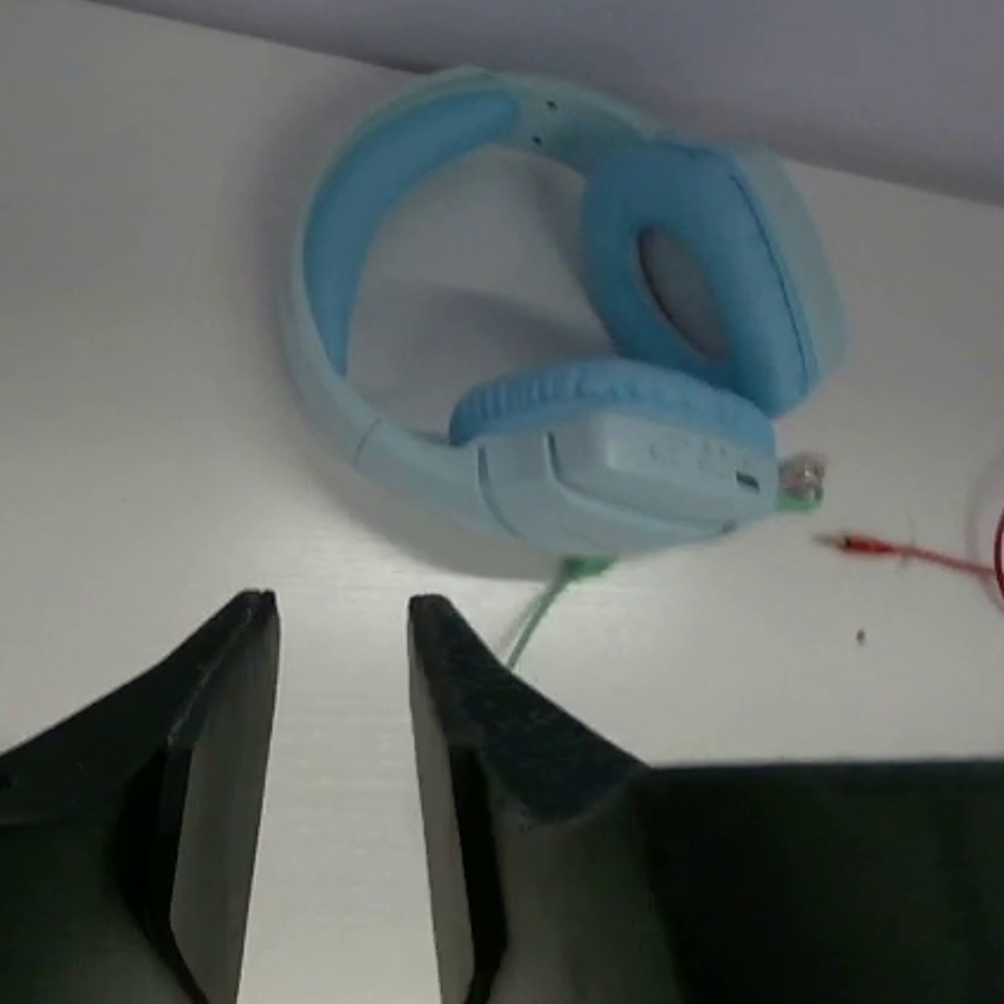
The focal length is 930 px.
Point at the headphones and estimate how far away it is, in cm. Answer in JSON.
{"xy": [633, 453], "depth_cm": 28.5}
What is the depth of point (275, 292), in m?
0.366
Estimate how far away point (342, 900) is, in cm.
33.6
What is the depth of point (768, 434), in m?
0.316
